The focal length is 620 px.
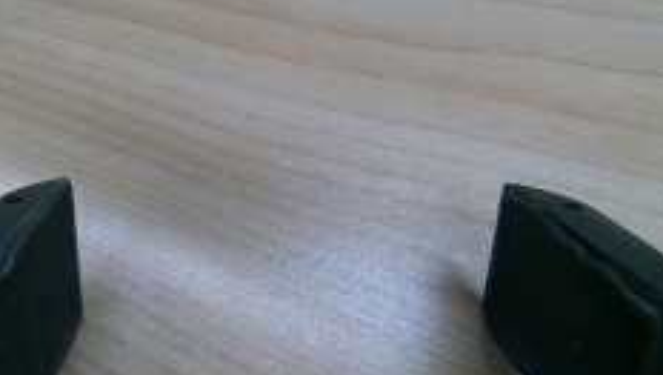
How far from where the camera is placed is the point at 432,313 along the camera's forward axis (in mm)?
109

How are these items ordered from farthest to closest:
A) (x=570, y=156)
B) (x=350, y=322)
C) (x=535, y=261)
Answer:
(x=570, y=156), (x=350, y=322), (x=535, y=261)

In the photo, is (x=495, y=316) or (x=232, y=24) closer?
(x=495, y=316)

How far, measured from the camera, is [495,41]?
142mm

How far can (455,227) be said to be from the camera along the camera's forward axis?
11.8 centimetres

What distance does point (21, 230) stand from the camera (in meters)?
0.069

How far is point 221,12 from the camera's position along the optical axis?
13.6cm

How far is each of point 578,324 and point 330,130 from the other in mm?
62

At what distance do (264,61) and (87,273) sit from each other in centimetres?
5.7

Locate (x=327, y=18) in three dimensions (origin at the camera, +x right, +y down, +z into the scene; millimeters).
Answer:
(-1, -37, 139)

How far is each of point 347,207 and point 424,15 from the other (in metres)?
0.052

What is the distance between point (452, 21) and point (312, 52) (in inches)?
1.29

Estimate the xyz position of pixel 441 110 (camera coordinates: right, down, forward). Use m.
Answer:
(0.021, -0.015, 0.130)

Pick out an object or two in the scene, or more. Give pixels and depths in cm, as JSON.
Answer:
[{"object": "table", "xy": [272, 47], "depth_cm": 13.3}]

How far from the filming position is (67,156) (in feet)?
0.371

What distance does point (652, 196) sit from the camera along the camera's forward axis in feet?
0.418

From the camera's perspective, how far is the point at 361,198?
11.8cm
